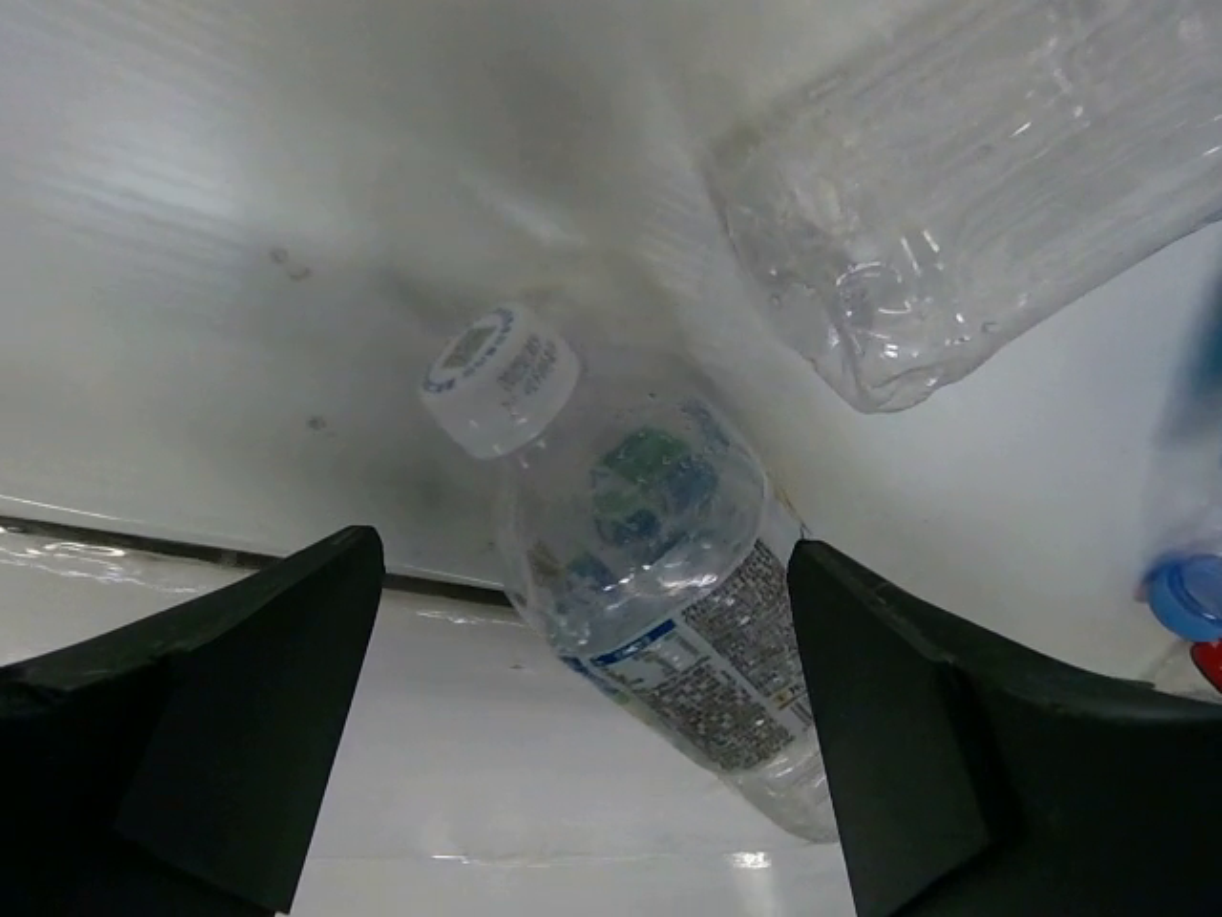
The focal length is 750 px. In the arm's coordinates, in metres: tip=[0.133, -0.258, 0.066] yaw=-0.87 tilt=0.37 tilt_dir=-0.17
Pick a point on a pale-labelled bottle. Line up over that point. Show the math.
Pale-labelled bottle: at (669, 593)
Going straight down, the gripper lands at: (525, 402)
Error right in the image ~ 0.018 m
Error up in the image ~ -0.015 m
Image right, in the arm's axes = (cos(yaw), sin(yaw)) = (cos(-0.87), sin(-0.87)) = (0.645, -0.764)
Image up, in the arm's axes = (-sin(yaw), cos(yaw)) = (0.764, 0.645)
Move = error right * image right + error up * image up = 0.018 * (0.645, -0.764) + (-0.015) * (0.764, 0.645) = (0.000, -0.023) m
Goal = tip + move = (0.133, -0.258) + (0.000, -0.023) = (0.133, -0.281) m
Length of the move = sqrt(0.000**2 + (-0.023)**2) = 0.023 m
Lined up to begin with (within 0.02 m)? 0.023 >= 0.02, so no
